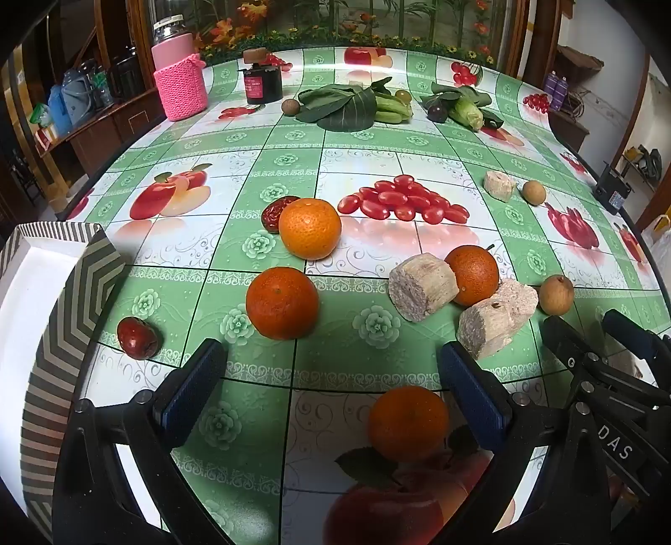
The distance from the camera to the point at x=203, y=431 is 3.5in.
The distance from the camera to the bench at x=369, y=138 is 9.2in.
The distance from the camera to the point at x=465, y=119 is 10.6in.
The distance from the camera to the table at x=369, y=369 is 4.3in.
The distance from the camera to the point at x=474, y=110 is 10.1in.
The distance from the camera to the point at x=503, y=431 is 2.1in.
